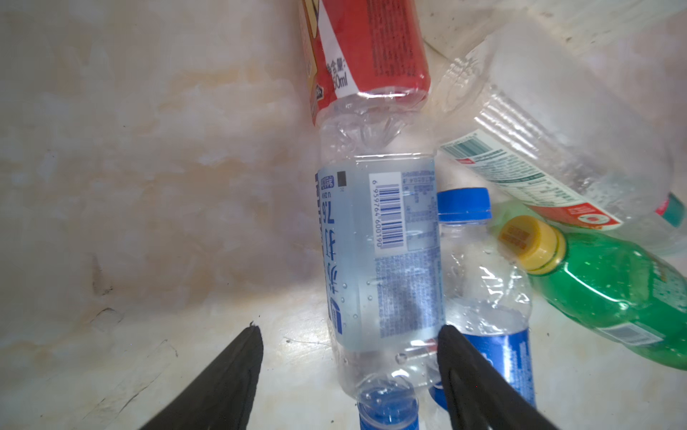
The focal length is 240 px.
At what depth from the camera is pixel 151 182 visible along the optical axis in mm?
130

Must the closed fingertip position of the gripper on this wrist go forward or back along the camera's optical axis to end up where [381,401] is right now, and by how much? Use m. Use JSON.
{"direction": "forward", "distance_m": 0.019}

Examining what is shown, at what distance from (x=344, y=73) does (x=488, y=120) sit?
68mm

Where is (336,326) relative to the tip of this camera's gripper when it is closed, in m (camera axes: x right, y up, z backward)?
(-0.005, 0.001, -0.011)

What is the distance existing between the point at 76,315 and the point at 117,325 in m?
0.019

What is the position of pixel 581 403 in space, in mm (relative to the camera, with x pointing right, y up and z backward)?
(193, -151, -197)

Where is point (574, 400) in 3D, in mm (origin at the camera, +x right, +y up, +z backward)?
(186, -147, -195)

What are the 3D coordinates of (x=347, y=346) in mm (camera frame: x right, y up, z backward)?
(0, -56, -103)

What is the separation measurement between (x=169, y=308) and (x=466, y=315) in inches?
6.21

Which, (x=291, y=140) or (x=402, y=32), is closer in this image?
(x=402, y=32)

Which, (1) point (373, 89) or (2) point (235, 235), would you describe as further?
(2) point (235, 235)

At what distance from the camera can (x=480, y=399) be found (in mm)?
65

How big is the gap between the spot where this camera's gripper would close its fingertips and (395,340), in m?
0.022

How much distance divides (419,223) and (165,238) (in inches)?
5.30

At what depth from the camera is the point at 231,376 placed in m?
0.079

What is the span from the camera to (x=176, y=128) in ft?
0.434

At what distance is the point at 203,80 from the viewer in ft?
0.443

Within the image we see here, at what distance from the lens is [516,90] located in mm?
113

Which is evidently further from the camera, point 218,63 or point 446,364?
point 218,63

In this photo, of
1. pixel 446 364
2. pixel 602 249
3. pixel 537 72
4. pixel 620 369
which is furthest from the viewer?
pixel 620 369

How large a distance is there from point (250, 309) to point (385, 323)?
8.5 centimetres

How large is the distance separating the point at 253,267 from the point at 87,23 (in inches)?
5.76

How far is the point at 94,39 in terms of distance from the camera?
0.124 metres

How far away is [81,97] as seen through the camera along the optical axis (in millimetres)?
123

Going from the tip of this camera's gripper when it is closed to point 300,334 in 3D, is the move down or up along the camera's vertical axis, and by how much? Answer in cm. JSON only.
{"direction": "down", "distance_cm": 2.3}

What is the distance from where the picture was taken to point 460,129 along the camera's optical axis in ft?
0.376

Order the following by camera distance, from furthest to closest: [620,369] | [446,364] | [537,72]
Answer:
[620,369]
[537,72]
[446,364]
